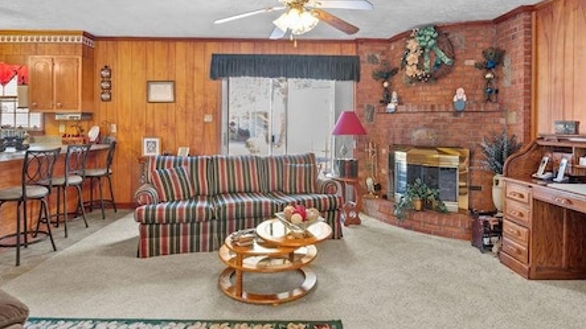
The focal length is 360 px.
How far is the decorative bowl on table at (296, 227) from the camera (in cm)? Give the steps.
Opposite edges: (275, 215), (323, 221)
Real size ≈ 37.1 cm
Size in the image = sqrt((323 - 275)^2 + (221 - 215)^2) = 48 px
Depth = focal length * real size / size in the image = 360 * 37.1 / 48 = 278.2 cm
